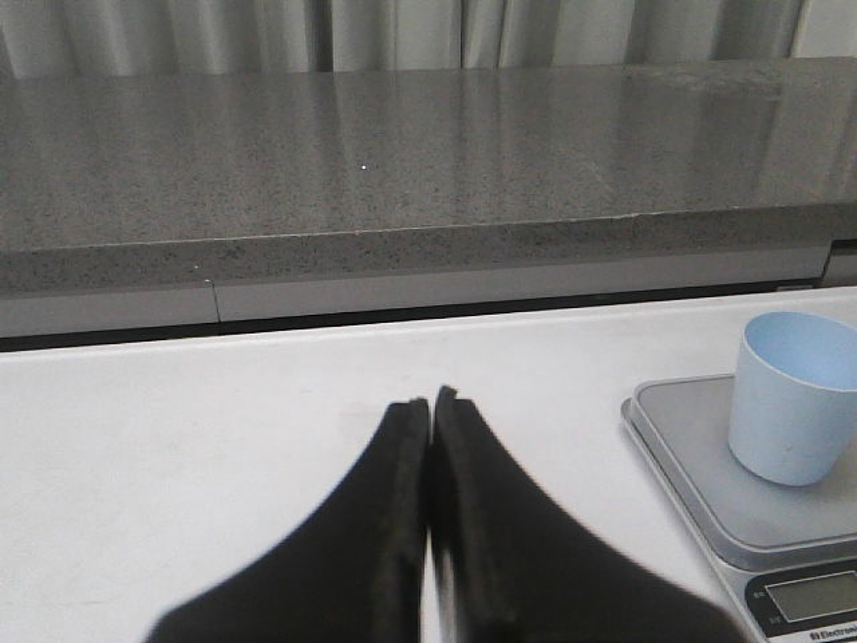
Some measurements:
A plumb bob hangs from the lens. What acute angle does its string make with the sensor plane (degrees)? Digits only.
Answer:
33
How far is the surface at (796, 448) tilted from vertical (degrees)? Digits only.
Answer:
11
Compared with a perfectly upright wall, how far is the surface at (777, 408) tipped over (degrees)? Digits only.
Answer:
10
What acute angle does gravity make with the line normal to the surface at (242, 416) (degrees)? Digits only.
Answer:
0
